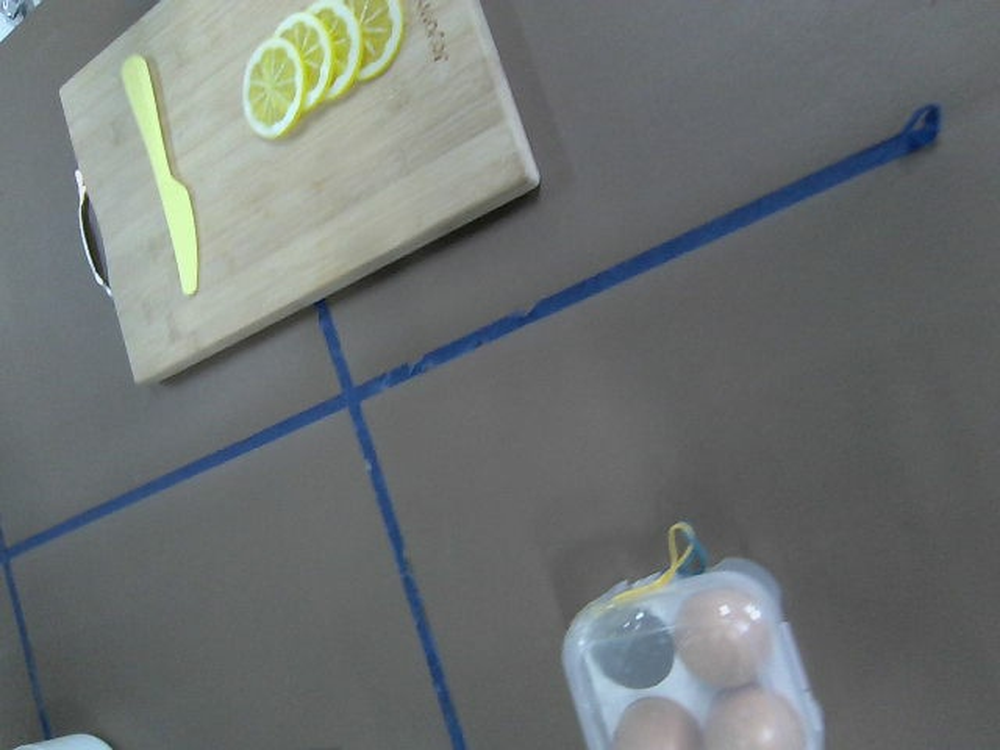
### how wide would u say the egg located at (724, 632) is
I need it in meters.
approx. 0.042m

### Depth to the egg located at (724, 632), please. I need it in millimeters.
approx. 312mm

